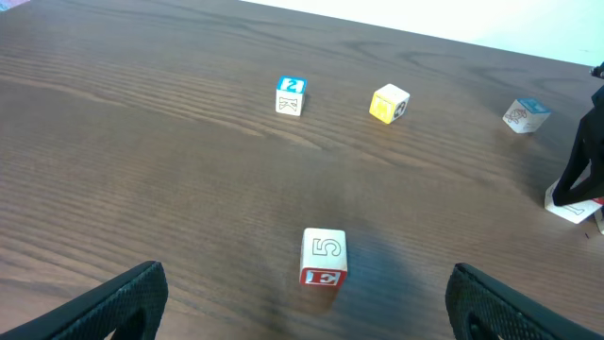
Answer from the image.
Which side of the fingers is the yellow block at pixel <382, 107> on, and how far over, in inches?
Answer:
3.5in right
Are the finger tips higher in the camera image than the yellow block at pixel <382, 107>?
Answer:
no
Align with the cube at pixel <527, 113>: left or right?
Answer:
right
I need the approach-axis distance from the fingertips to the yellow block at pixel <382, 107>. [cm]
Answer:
~27.5cm
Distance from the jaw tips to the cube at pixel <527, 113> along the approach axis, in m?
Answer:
~0.276m
